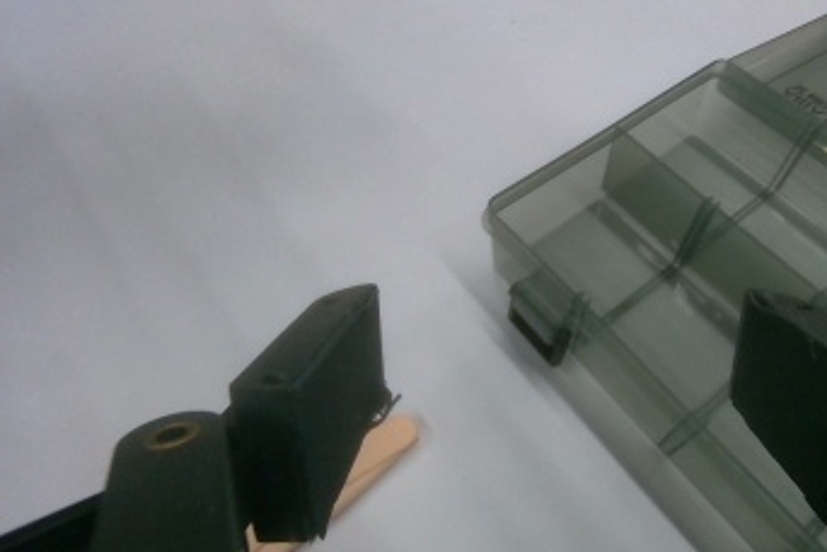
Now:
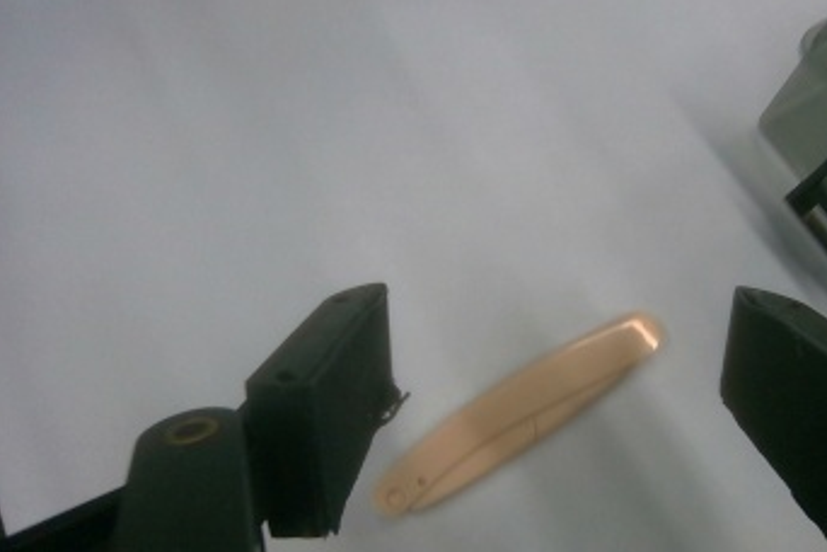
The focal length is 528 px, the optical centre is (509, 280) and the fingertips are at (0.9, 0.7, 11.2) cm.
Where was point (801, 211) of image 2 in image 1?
[519, 325]
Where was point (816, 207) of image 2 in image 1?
[521, 321]
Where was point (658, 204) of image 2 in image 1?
[424, 332]
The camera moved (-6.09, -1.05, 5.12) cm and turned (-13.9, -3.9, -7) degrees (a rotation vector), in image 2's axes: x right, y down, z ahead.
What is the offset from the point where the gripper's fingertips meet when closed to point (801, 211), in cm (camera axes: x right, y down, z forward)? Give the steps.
Same point in image 1: (519, 325)
Lens distortion: small
Corrected for the turn = (519, 325) rotated by (13.9, 3.9, 7) degrees = (558, 199)
Disparity in x = 558 - 801 = -243 px
Pixels from centre = 558 - 509 = 49 px
Depth = (focal length × move right - pixels from centre × move ahead) / disparity = (528 × (-6.09) - 49 × 5.12) / (-243) = (-3215.52 - 250.88) / (-243) = -3466.4 / (-243) = 14.3 cm
Right of the camera = (x - centre x) × depth / focal length = (801 - 509) × 14.3 / 528 = 7.9 cm
Down from the camera = (y - centre y) × depth / focal length = (211 - 280) × 14.3 / 528 = -1.9 cm
From the fingertips = (right, down, depth) - fingertips = (7.9, -1.9, 14.3) - (0.9, 0.7, 11.2) = (7.0, -2.6, 3.1) cm
Between the fingers? no
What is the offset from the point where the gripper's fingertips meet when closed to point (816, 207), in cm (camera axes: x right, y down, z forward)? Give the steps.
Same point in image 1: (521, 321)
Lens distortion: small
Corrected for the turn = (521, 321) rotated by (13.9, 3.9, 7) degrees = (560, 196)
Disparity in x = 560 - 816 = -256 px
Pixels from centre = 560 - 509 = 51 px
Depth = (focal length × move right - pixels from centre × move ahead) / disparity = (528 × (-6.09) - 51 × 5.12) / (-256) = (-3215.52 - 261.12) / (-256) = -3476.64 / (-256) = 13.6 cm
Right of the camera = (x - centre x) × depth / focal length = (816 - 509) × 13.6 / 528 = 7.9 cm
Down from the camera = (y - centre y) × depth / focal length = (207 - 280) × 13.6 / 528 = -1.9 cm
From the fingertips = (right, down, depth) - fingertips = (7.9, -1.9, 13.6) - (0.9, 0.7, 11.2) = (7.0, -2.6, 2.4) cm
Between the fingers? no
